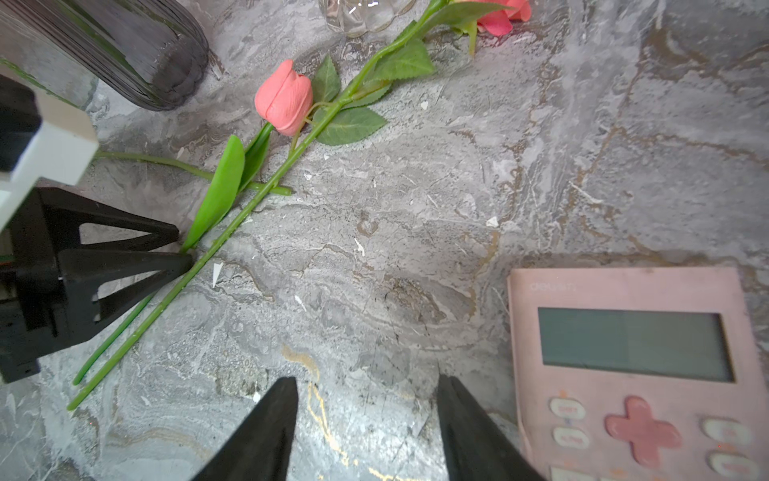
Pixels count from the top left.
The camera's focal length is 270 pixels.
The up/down offset of the pink bud at (284, 98) from the tool axis, in the gripper's own frame, is 8.5 centimetres up.
To be in line with the pink calculator at (637, 374), the fingertips should slide 10.8 centimetres to the right.
The sideways correction needed to align the end effector with the pink bud at (284, 98) is 6.2 centimetres to the left.
